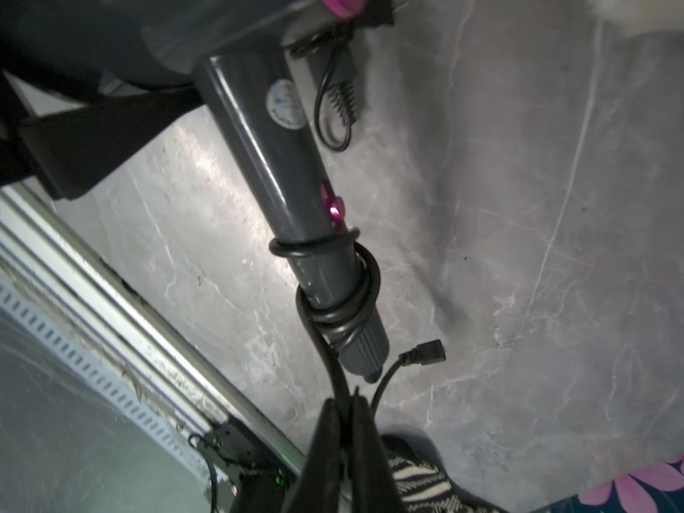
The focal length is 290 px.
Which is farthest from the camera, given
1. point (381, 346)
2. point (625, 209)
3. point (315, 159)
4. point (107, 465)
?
point (107, 465)

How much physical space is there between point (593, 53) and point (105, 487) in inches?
29.44

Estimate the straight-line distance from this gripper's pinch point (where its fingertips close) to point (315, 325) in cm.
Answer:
5.4

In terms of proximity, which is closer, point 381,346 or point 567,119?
point 381,346

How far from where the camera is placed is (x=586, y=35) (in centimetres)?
22.1

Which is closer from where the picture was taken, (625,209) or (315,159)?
(315,159)

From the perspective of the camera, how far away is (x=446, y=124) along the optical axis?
0.247 m

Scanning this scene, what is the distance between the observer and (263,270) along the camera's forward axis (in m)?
0.301

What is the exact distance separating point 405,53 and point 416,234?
0.143 metres

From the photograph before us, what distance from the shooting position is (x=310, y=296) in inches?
5.77

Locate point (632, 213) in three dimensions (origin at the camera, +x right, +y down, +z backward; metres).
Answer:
(0.264, -0.037, -0.265)

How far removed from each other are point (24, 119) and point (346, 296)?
0.444 feet

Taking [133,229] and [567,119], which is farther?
[133,229]

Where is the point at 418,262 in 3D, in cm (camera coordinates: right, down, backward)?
(7.7, 0.5, -29.0)

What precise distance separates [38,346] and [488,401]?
544 mm

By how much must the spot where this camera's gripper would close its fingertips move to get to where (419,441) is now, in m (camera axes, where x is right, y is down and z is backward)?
(0.099, 0.169, -0.275)

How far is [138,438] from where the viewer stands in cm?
39.1

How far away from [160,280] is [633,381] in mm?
532

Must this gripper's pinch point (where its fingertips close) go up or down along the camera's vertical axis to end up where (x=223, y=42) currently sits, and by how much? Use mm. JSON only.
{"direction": "up", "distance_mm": 108}

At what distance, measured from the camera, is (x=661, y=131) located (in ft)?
0.793

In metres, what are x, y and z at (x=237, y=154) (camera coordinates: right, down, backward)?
(-0.042, -0.038, -0.114)

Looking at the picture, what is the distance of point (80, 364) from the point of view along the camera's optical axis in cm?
35.2

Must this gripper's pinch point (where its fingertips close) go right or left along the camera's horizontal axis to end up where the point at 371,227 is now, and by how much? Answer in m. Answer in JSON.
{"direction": "right", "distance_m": 0.030}

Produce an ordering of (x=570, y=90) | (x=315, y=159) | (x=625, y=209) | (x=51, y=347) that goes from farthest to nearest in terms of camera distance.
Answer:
(x=51, y=347), (x=625, y=209), (x=570, y=90), (x=315, y=159)

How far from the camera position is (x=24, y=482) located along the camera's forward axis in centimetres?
43.1

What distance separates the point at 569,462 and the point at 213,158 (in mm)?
531

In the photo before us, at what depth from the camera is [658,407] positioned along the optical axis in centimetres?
33.7
